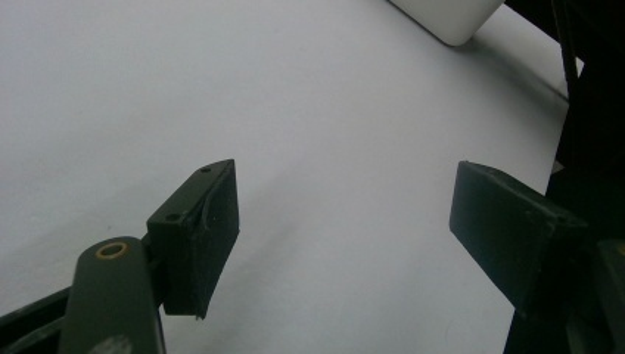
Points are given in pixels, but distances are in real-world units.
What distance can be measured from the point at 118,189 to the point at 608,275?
172 millimetres

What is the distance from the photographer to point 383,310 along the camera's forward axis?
0.537 feet

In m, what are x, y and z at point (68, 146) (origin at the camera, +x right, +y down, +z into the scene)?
(-0.117, -0.015, 0.152)

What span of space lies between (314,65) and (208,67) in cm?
8.1

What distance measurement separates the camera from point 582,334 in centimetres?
6.4

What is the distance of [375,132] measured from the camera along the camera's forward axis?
232mm

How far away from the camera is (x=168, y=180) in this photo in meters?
0.160

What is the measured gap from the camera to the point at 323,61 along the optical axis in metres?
0.254

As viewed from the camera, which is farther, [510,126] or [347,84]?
[510,126]

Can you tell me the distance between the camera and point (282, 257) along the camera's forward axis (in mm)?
160

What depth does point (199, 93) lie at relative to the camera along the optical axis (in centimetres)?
19.5

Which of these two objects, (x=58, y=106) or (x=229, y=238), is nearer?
(x=229, y=238)

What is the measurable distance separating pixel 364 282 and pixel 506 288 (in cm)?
9.5

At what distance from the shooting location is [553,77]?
1.293ft

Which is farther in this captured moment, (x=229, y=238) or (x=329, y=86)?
(x=329, y=86)

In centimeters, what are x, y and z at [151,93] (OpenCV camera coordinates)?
(-9.3, -4.8, 18.3)

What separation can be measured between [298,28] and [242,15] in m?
0.046
